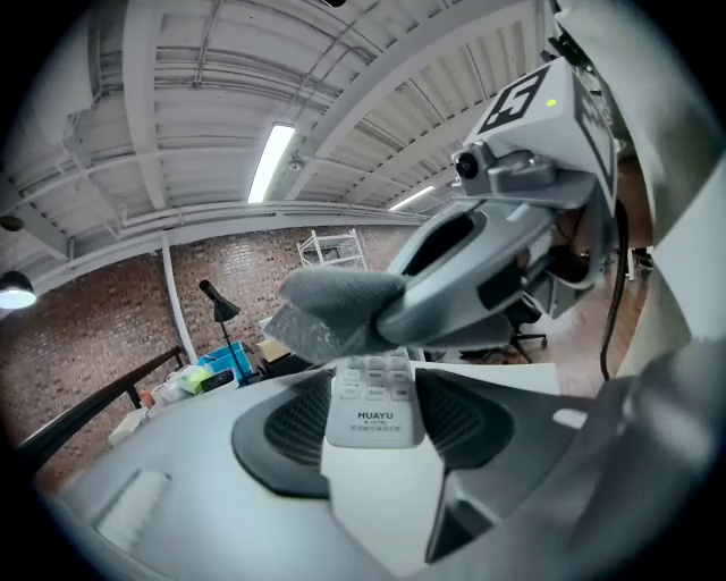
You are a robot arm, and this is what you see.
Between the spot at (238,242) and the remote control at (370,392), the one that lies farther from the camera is the spot at (238,242).
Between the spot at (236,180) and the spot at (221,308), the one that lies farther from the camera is the spot at (236,180).
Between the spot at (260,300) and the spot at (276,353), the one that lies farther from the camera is the spot at (260,300).
